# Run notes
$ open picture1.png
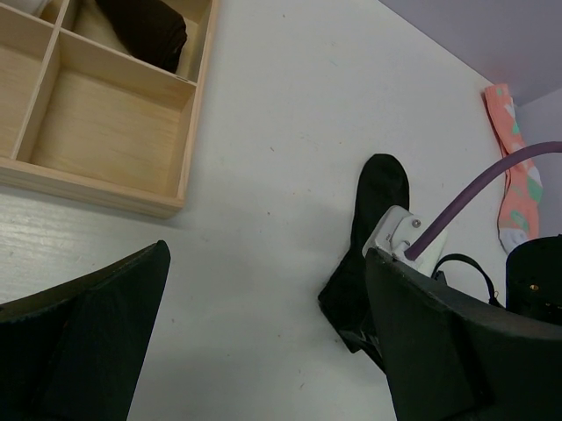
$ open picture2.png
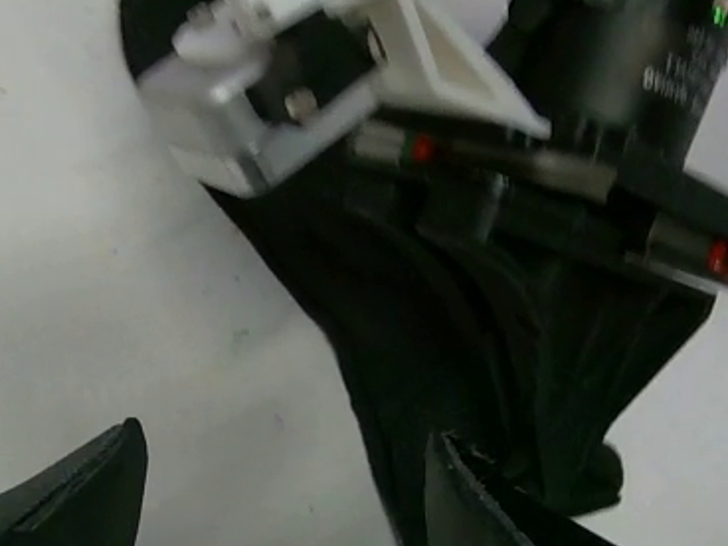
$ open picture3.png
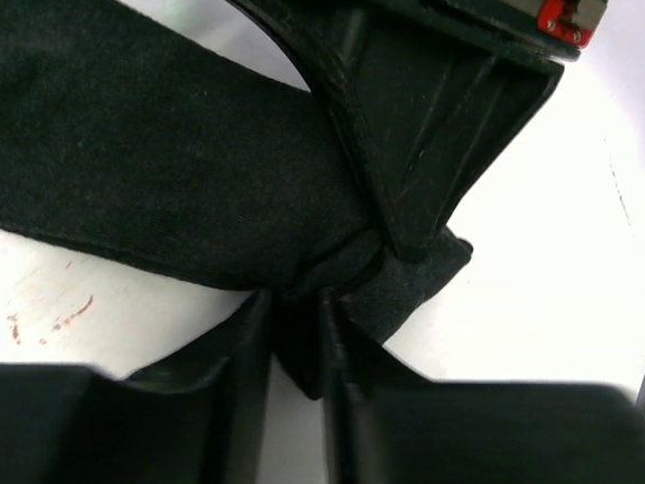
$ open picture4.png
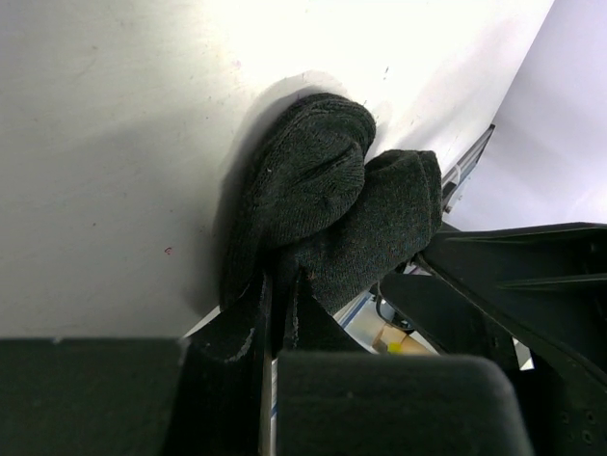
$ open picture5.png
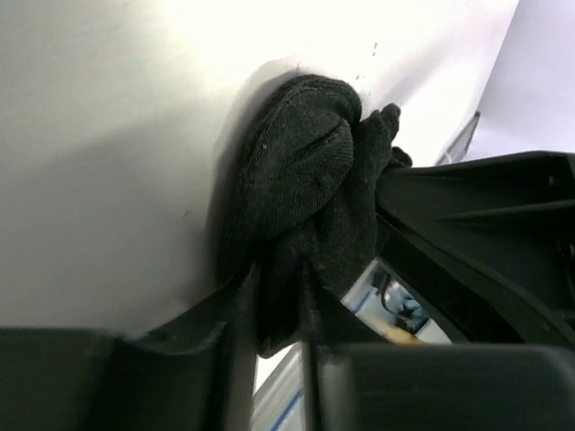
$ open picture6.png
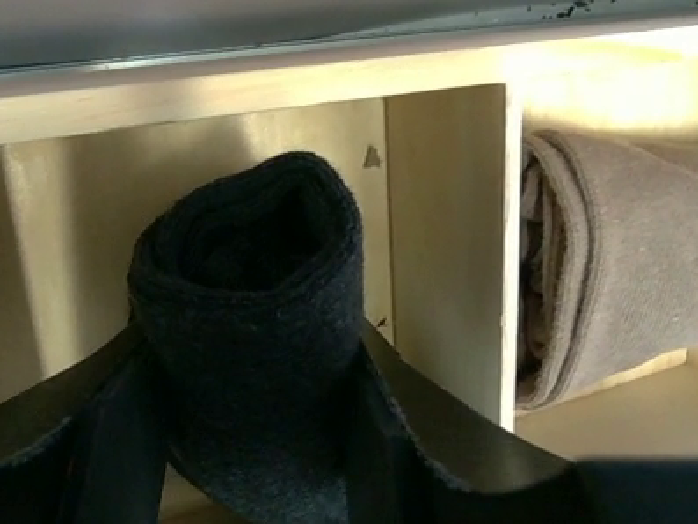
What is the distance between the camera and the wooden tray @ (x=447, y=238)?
152 mm.
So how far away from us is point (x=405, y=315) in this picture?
175 mm.
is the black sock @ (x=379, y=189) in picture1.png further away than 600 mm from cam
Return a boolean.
False
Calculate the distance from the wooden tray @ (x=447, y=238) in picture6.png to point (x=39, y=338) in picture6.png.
91 mm.
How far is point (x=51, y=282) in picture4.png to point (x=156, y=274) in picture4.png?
28 mm.
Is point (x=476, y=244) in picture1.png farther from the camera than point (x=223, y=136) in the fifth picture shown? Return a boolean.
True
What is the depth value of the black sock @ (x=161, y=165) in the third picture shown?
148 mm.
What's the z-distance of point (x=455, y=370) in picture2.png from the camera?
273 mm.
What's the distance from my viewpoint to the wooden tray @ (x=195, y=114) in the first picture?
295 mm.
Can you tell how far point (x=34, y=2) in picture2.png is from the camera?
268 mm.
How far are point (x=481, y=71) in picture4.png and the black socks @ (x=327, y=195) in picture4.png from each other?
257 mm.
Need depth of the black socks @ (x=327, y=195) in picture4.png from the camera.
136 mm.
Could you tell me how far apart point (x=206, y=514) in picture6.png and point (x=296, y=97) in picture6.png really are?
115 mm.
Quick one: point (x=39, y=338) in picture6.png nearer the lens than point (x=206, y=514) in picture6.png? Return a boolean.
True
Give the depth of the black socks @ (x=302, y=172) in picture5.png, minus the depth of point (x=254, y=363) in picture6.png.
21 mm.
